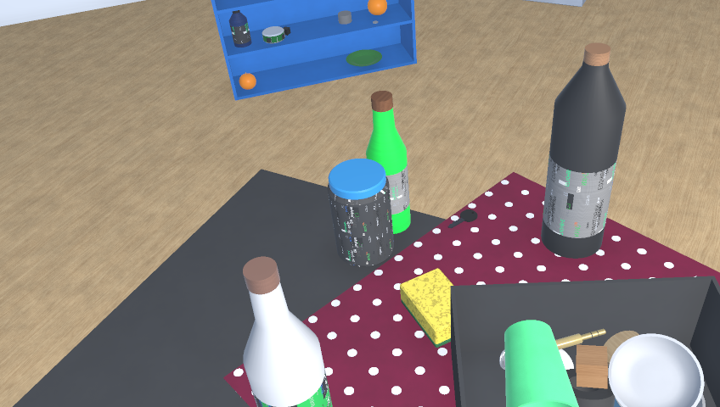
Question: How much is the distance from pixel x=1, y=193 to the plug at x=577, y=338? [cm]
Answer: 214.1cm.

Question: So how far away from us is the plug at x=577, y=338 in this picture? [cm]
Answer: 75.5cm.

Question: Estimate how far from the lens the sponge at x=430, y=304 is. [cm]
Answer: 89.0cm.

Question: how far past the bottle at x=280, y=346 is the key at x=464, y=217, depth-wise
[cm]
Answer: 44.7cm.

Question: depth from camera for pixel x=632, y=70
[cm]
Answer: 254.9cm.

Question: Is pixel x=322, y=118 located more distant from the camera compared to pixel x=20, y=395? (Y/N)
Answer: Y.

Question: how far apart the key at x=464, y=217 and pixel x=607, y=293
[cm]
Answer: 31.6cm.

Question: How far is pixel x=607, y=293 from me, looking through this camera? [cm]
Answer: 79.0cm.

